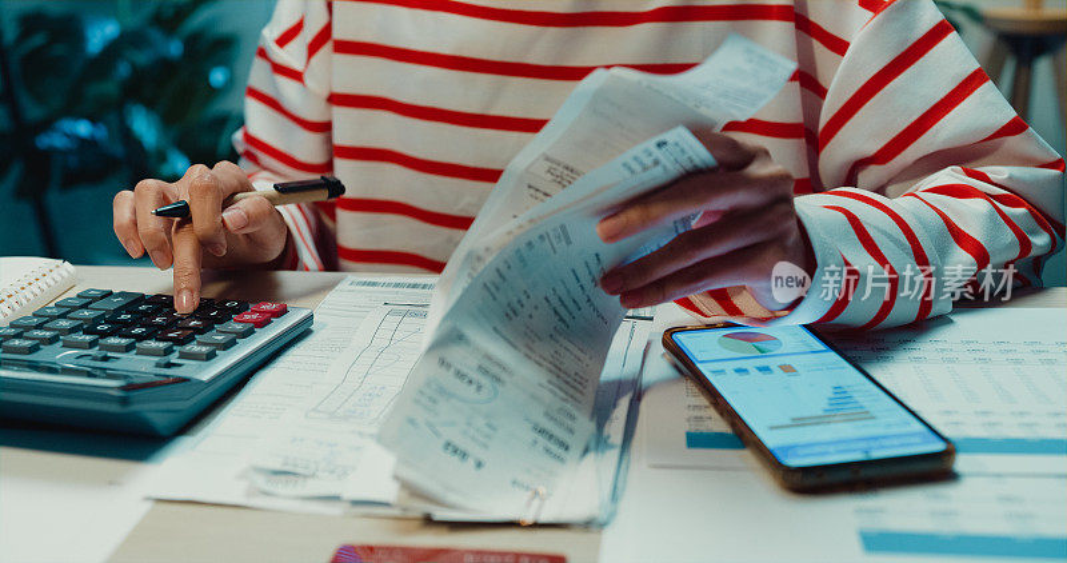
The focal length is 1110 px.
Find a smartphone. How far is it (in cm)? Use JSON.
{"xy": [807, 408], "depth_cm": 54.9}
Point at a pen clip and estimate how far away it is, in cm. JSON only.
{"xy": [312, 184], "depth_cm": 81.6}
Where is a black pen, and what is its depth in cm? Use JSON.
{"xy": [271, 195], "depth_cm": 79.6}
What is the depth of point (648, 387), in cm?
61.2
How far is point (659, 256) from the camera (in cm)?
57.3
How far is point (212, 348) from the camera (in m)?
0.616
